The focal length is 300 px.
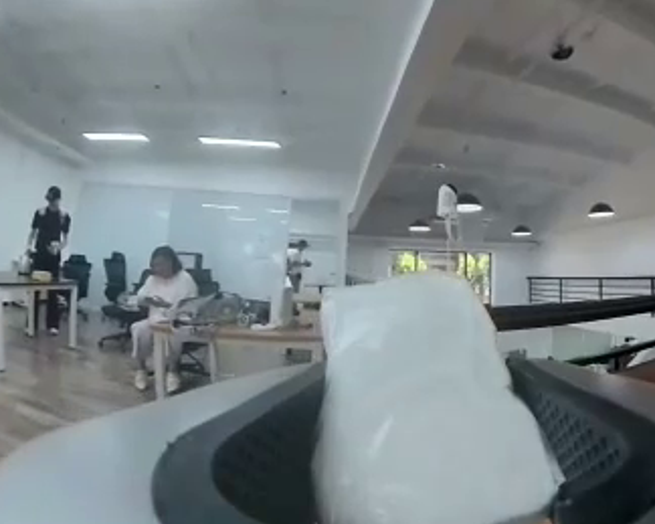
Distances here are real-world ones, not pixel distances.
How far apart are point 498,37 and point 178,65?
405.5 cm

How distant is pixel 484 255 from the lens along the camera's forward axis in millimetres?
5267

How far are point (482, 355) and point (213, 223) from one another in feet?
18.37

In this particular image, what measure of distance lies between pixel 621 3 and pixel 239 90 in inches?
189.65

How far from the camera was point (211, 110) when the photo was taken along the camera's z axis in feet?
15.86

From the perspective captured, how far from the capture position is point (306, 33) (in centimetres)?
289.1

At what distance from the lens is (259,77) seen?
3864mm

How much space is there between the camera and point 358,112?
174.94 inches

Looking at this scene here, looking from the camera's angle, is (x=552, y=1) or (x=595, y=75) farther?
(x=595, y=75)

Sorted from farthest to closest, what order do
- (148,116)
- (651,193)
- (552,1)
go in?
(148,116)
(651,193)
(552,1)

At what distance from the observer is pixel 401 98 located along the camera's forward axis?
1.60 metres

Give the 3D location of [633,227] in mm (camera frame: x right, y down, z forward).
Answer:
(5208, -432, 3552)

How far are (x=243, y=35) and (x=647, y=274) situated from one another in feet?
23.10

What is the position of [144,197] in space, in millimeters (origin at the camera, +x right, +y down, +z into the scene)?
(-3115, -981, 5061)

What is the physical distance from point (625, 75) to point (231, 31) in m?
4.73

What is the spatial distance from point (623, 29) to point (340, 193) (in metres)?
4.84

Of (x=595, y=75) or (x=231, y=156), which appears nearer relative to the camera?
(x=595, y=75)

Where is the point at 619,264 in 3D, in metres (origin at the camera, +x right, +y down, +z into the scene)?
(5.063, 0.223, 3.832)

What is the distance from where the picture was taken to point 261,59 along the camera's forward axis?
11.339ft

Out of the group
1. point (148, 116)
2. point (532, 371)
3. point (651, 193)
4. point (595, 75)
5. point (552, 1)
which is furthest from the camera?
point (148, 116)

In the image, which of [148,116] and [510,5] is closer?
[510,5]

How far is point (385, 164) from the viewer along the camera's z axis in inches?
110.31

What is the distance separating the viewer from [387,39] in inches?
108.57
